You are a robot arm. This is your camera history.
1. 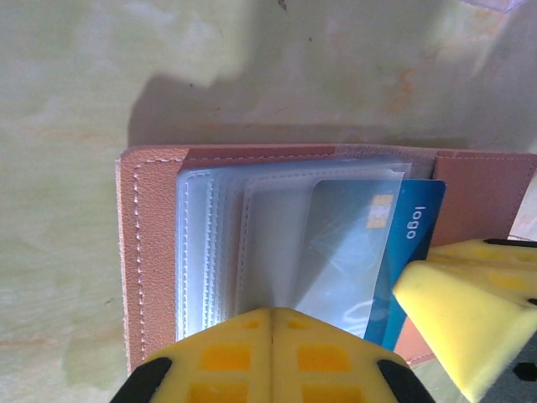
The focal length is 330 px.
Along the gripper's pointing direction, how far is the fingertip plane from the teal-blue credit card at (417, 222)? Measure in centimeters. around 2.4 cm
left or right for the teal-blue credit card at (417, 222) right
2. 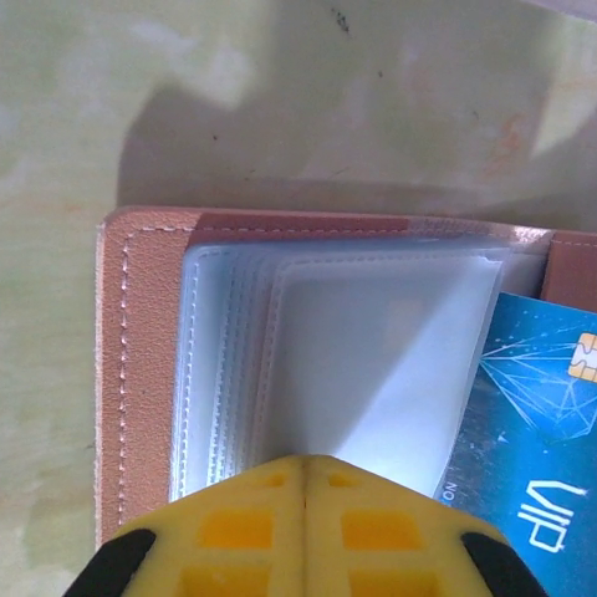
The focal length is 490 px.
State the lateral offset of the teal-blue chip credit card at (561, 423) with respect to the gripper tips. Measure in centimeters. right 5.7 cm
